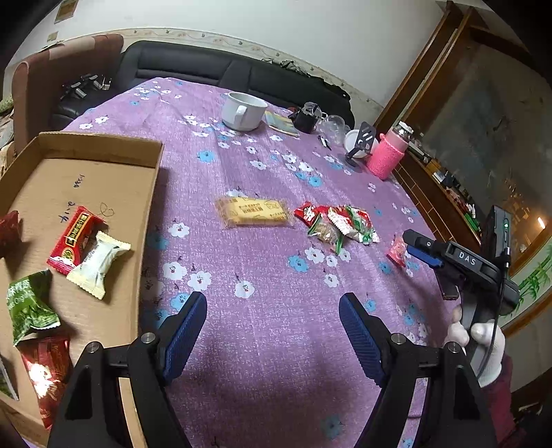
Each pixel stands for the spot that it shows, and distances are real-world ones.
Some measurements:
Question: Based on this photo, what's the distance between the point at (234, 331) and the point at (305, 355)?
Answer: Roughly 0.067 m

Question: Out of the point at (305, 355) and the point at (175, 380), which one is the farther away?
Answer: The point at (305, 355)

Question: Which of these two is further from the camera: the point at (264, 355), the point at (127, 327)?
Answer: The point at (264, 355)

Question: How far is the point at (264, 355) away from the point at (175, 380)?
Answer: Roughly 0.074 m

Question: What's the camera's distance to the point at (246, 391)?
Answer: Roughly 0.127 m

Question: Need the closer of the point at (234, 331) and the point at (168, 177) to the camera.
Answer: The point at (234, 331)

